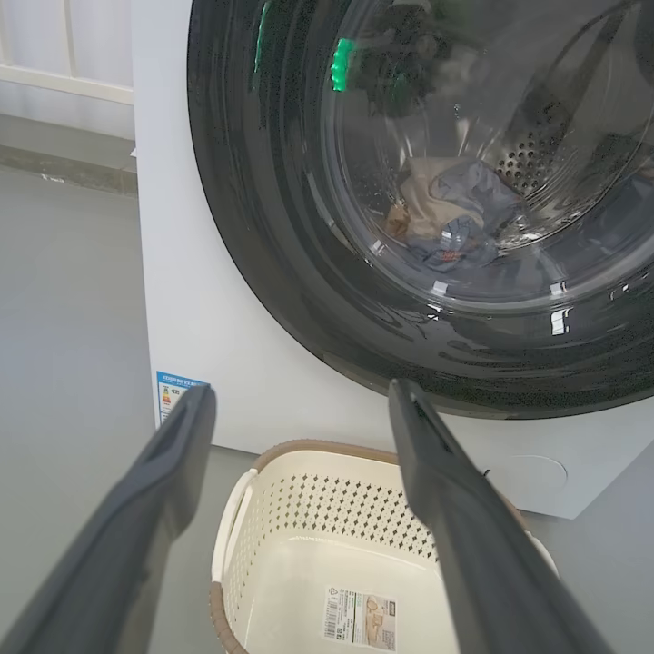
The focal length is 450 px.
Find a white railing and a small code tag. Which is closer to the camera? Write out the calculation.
White railing: pixel (3, 69), depth ≈ 98.2 cm
Small code tag: pixel (358, 614), depth ≈ 44.7 cm
Depths: 44.7 < 98.2
Closer: small code tag
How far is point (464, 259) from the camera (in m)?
0.435
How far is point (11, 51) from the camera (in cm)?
97.1
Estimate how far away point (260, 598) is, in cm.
44.3
